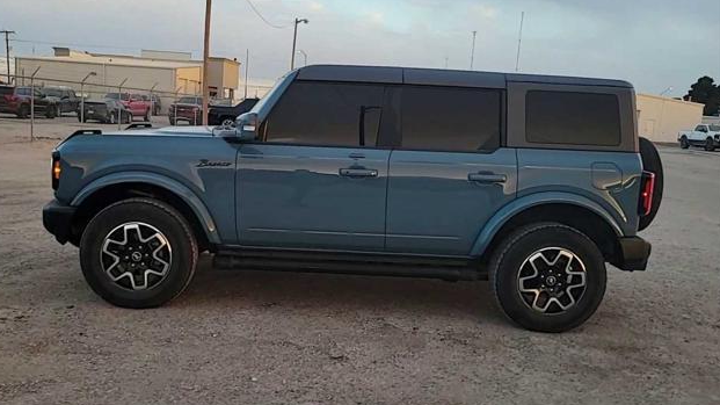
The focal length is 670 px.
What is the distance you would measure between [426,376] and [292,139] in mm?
2082

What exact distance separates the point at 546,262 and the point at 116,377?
10.2 feet

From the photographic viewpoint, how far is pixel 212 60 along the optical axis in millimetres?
76200

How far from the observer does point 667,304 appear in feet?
20.1

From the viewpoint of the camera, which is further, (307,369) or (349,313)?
(349,313)

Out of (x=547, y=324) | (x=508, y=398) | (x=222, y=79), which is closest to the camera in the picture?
(x=508, y=398)

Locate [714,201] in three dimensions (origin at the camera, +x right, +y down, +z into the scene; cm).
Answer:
(785, -3, 1493)

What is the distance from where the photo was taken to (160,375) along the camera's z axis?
13.1 ft

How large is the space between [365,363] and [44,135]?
2321cm

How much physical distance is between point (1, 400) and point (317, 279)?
3.13 metres

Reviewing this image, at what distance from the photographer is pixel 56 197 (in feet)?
17.3

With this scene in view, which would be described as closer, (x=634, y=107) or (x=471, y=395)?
(x=471, y=395)

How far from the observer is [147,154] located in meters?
5.13

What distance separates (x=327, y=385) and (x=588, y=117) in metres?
2.88

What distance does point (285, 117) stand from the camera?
17.2ft

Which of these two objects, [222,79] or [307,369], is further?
[222,79]

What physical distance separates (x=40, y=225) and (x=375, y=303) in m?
4.67

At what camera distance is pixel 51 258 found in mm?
6588

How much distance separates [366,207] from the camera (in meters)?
5.12

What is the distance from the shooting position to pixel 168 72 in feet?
230

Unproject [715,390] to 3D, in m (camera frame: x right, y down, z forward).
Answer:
(2.24, 1.18, 4.26)

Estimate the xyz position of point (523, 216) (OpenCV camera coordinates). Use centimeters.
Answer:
(127, 11, 524)

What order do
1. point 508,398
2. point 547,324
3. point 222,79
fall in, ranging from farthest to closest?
point 222,79 > point 547,324 > point 508,398
